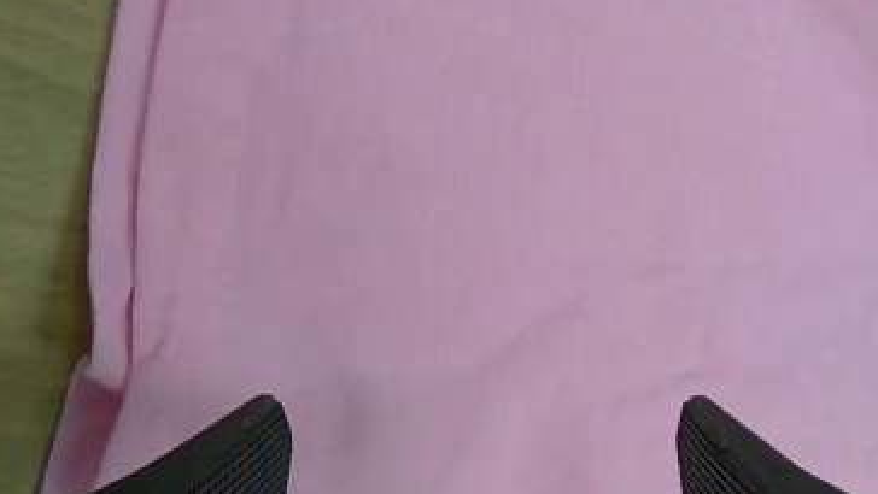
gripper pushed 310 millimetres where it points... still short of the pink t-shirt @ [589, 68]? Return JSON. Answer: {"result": false}
